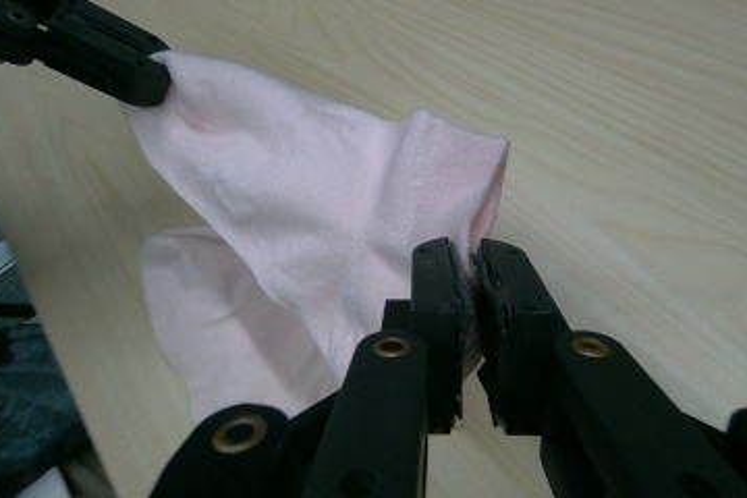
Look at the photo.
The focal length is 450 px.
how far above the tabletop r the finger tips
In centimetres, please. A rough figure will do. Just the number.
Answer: 9
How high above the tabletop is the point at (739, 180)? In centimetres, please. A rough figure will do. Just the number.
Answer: 0
